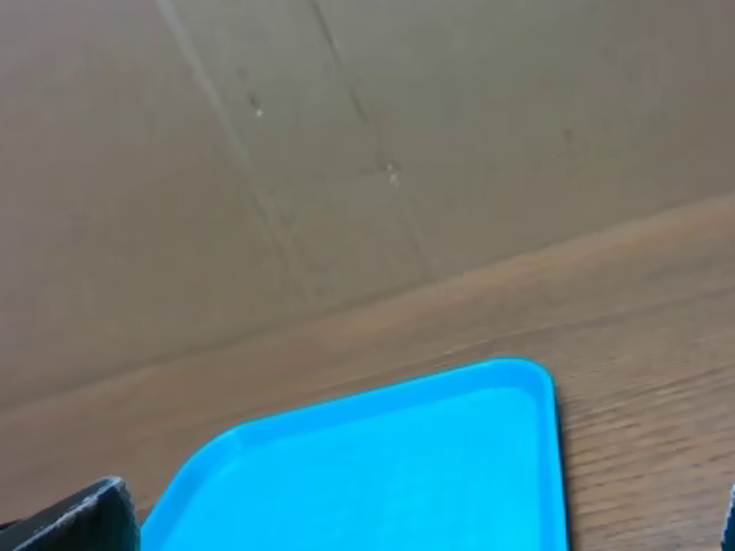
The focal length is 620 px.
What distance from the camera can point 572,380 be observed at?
0.400 meters

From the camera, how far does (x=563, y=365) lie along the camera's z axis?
1.375ft

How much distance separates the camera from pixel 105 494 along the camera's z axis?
90 millimetres

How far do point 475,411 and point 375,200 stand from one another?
0.287 m

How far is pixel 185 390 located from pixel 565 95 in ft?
1.601

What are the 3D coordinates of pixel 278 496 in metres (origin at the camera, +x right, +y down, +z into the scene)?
(-0.060, 0.152, 0.429)

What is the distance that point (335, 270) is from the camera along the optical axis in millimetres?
683

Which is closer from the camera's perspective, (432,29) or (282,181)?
(432,29)

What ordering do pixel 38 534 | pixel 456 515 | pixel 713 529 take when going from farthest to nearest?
pixel 456 515 > pixel 713 529 > pixel 38 534

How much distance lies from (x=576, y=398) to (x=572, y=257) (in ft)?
0.683

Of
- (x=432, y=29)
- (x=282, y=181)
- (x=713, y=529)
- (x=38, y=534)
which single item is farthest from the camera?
(x=282, y=181)

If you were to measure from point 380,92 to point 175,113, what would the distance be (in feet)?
0.715

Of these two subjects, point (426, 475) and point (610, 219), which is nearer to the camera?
point (426, 475)

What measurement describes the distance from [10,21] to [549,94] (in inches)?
21.27

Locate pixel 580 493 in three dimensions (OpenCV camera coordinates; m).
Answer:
(0.113, 0.115, 0.314)

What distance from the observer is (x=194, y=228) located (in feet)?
2.320

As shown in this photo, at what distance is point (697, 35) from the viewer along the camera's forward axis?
0.491m

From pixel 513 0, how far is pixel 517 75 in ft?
0.201

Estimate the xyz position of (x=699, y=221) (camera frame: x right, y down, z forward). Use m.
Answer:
(0.290, -0.047, 0.510)

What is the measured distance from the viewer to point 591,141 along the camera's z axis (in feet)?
1.809

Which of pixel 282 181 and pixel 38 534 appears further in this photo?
pixel 282 181

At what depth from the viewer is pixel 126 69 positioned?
0.644 metres

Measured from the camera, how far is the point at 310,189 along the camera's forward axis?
2.126ft
